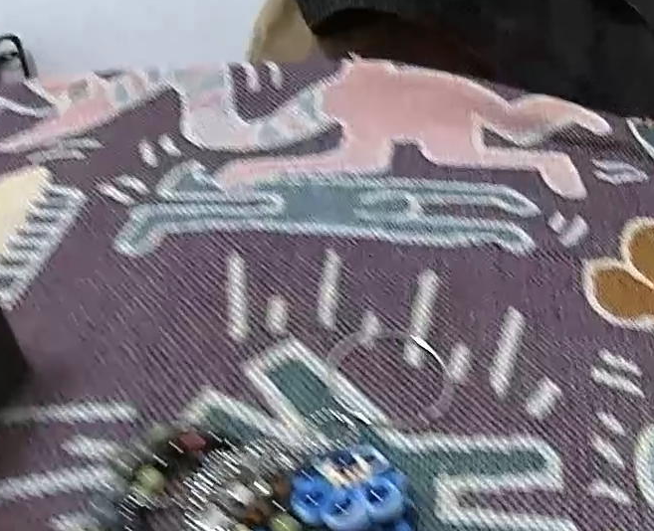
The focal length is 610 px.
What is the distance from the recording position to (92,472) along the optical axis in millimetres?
205

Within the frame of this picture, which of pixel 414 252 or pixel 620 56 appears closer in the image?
pixel 414 252

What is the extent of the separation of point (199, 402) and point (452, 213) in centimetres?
18.3

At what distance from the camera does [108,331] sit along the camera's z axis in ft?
0.868

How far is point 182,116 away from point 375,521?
34.5 cm

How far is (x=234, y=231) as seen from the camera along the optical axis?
1.061ft

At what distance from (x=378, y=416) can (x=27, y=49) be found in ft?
6.161

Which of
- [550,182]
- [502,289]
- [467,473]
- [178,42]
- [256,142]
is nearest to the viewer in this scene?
[467,473]

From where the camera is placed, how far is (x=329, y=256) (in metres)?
0.308

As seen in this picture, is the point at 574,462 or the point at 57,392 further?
the point at 57,392

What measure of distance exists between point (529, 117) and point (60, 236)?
1.064 ft

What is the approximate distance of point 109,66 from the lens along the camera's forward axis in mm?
1722

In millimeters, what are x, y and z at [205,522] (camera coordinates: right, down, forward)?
(-37, 80, 177)

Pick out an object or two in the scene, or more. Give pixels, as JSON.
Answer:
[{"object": "blue knotted bracelet", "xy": [355, 498]}, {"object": "thin metal ring", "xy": [395, 349]}]

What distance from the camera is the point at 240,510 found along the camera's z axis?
18.0cm

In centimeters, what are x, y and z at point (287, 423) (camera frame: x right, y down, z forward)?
(-1.5, 5.9, 22.6)

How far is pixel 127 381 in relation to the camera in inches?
9.48

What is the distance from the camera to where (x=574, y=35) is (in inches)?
21.16
